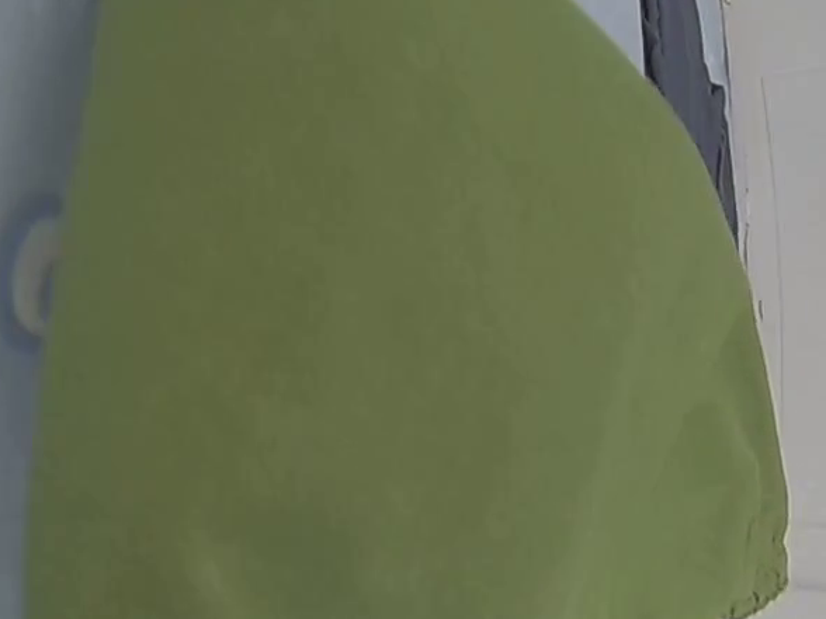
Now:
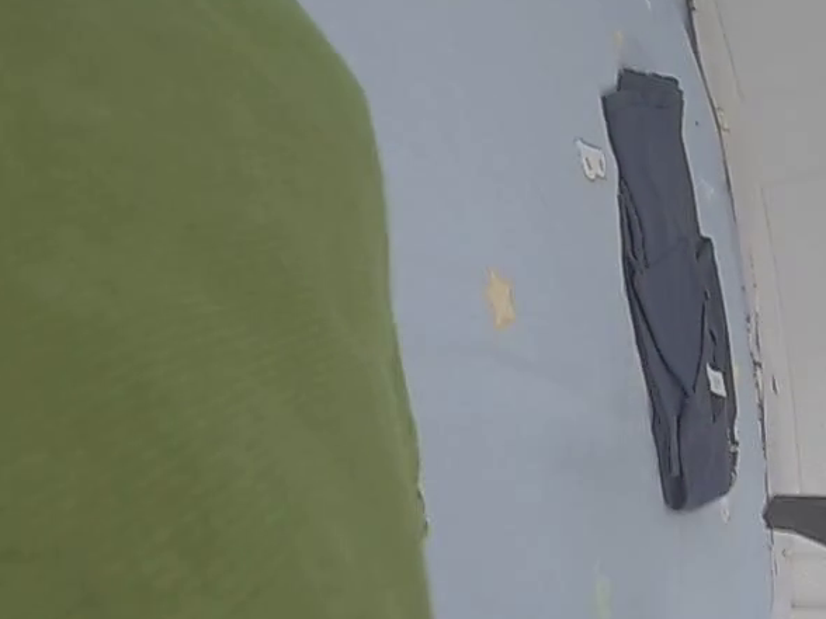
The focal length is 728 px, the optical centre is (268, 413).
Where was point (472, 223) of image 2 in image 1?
out of view
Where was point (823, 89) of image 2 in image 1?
out of view
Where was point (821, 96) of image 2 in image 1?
out of view
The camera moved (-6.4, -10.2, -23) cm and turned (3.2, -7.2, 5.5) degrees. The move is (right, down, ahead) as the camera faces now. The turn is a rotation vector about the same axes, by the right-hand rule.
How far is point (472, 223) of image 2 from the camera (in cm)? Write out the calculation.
In image 1: out of view, so can't triangulate
Estimated depth: about 42.3 cm
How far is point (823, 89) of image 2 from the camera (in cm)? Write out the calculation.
In image 1: out of view, so can't triangulate
Estimated depth: about 83.0 cm
